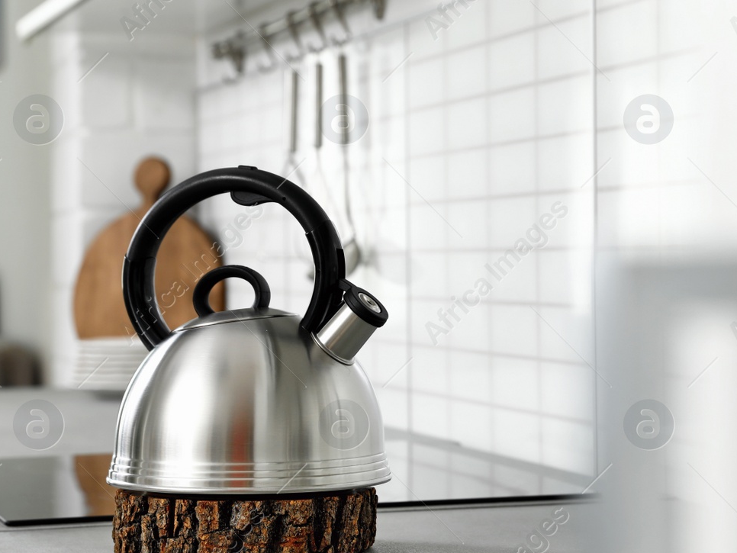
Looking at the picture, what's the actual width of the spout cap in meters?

My estimate is 0.03 m.

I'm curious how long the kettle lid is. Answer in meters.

Roughly 0.09 m.

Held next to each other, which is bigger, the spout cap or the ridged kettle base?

It's the ridged kettle base.

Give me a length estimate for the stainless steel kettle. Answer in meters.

My estimate is 0.24 m.

